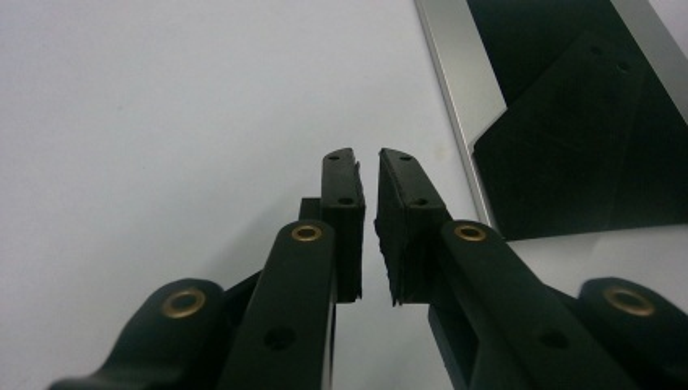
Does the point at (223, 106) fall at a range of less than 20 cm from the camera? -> Yes
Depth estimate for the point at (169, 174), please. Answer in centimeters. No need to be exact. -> 15 cm
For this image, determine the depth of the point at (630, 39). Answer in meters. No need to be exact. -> 0.22 m
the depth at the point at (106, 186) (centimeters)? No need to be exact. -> 15 cm
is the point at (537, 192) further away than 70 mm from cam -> Yes
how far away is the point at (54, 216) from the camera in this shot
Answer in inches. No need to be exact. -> 5 in
